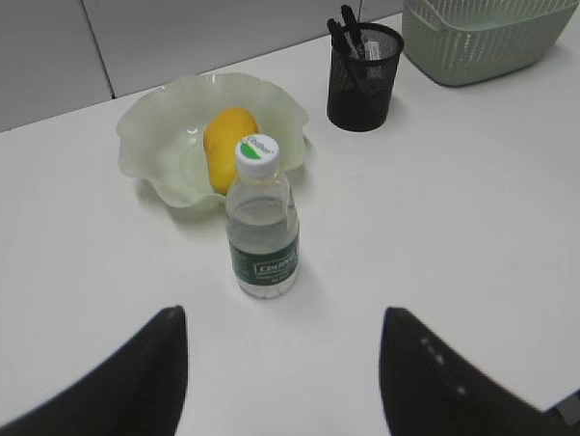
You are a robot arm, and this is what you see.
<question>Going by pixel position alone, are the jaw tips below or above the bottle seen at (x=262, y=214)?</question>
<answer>In the 2D image, the jaw tips are below the bottle seen at (x=262, y=214).</answer>
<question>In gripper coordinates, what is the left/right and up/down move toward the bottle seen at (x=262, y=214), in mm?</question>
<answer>Move 11 millimetres to the left and 51 millimetres down.</answer>
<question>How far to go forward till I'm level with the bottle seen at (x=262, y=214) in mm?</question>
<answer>232 millimetres more.</answer>
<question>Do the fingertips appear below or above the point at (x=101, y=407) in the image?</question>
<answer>In the image, the fingertips are above the point at (x=101, y=407).</answer>
